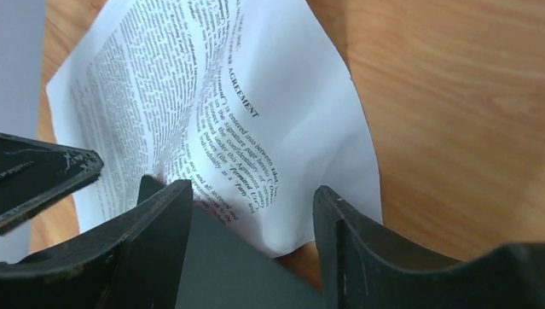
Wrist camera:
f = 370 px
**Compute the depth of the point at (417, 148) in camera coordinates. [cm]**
about 12.6cm

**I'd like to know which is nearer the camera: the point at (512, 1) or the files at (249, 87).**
the point at (512, 1)

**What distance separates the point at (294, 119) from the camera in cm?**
about 15.9cm

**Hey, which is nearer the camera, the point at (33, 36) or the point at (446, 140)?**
the point at (446, 140)

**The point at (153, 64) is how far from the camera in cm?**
about 22.6cm

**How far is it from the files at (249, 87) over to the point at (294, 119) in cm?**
about 2.6cm

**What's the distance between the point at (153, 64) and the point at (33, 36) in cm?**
about 24.5cm

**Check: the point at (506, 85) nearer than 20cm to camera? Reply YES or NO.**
YES

